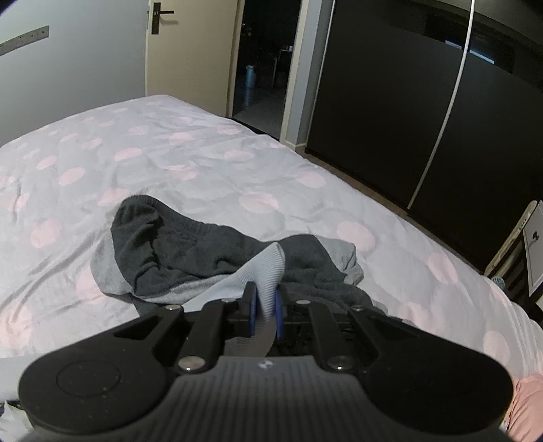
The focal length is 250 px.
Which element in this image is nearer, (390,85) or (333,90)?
(390,85)

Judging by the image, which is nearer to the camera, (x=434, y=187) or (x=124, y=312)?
(x=124, y=312)

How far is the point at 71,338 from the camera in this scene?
0.689 feet

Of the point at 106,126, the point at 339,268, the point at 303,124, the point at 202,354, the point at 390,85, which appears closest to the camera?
the point at 202,354

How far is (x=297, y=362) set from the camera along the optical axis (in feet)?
0.189

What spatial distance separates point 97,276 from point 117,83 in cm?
174.0

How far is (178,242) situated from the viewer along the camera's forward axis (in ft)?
1.097

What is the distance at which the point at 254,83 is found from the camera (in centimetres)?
330.7

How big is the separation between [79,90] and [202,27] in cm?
101.2

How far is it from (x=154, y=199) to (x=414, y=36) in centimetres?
141.5

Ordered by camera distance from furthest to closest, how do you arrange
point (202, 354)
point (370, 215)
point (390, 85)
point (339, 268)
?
point (390, 85), point (370, 215), point (339, 268), point (202, 354)

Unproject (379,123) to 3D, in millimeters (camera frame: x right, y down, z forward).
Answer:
(625, -596, 1251)

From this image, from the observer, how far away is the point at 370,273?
1.174 feet

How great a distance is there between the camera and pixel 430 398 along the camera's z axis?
3.7 centimetres

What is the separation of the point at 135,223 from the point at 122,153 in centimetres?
30.8

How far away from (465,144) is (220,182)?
1204 mm

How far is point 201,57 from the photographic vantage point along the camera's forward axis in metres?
1.611

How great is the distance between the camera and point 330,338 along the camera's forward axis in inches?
2.71

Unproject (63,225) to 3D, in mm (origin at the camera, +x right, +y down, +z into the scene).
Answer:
(-350, -6, 330)

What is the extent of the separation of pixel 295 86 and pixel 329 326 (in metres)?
1.709

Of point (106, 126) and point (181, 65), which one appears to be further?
point (181, 65)

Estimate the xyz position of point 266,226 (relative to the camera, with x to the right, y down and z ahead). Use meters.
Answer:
(-0.004, -0.005, 0.404)

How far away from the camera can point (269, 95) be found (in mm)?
3312
